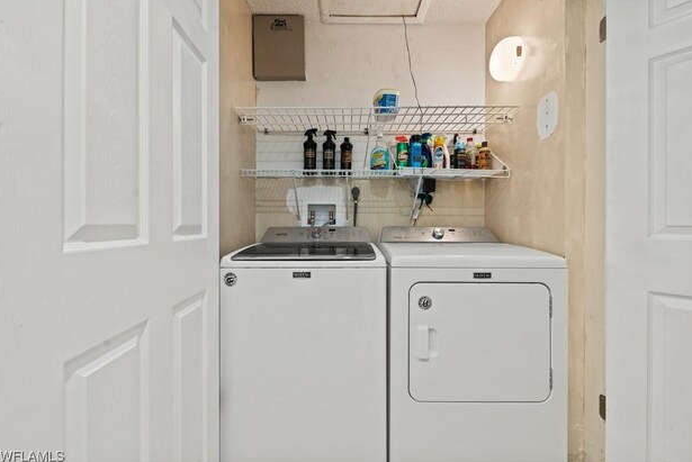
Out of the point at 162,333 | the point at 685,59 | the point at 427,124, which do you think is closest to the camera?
the point at 162,333

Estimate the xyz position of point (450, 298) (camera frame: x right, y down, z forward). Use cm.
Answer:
(43, 27, 138)

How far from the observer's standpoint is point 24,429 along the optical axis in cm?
51

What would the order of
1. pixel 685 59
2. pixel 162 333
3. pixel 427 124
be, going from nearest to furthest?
pixel 162 333
pixel 685 59
pixel 427 124

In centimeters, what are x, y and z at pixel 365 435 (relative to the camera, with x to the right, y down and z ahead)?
(8, 84, 140)

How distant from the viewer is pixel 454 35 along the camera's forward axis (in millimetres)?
2306

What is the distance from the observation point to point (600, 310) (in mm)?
1347

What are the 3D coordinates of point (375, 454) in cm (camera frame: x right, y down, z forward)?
(12, 92, 140)

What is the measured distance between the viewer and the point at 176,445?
96 cm

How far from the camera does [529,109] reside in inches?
68.7

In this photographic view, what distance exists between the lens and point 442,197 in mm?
2289

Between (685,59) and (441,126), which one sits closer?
(685,59)

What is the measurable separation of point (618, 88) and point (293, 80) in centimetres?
176

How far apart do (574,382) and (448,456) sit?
1.99 feet

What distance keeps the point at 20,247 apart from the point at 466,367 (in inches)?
55.3

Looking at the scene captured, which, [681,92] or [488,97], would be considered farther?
[488,97]

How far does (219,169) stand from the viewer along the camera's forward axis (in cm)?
155

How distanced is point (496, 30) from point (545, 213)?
130cm

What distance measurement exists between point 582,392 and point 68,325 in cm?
176

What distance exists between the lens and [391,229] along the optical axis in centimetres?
214

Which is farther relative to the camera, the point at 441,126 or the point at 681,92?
the point at 441,126

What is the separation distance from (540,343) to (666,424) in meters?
0.45

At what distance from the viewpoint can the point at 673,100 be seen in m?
1.15
